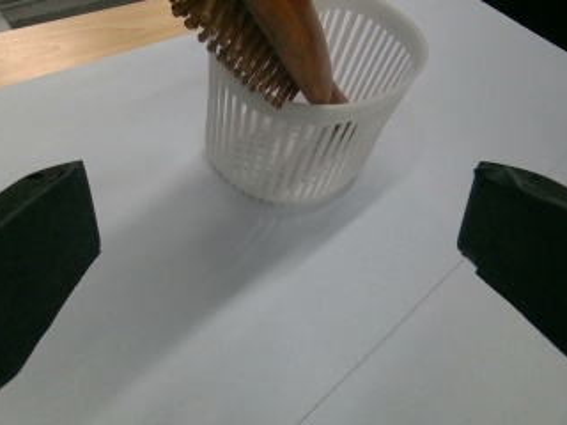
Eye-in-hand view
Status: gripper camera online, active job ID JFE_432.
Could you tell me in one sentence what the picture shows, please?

The picture shows a wooden brush in a white slotted basket on a pale surface, seen between two dark gripper fingers.

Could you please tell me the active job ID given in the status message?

The active job ID is JFE_432.

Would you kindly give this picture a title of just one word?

Hairbrush

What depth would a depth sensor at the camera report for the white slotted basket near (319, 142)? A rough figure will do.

~21 cm

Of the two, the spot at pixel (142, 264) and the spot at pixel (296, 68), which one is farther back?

the spot at pixel (142, 264)

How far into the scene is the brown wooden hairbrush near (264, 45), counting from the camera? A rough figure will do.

~15 cm

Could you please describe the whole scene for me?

A white slotted plastic basket stands on a pale surface, with a brown wooden hairbrush resting inside it. Two dark gripper fingers reach in from the left and right edges. A strip of light wood is visible in the upper left corner.

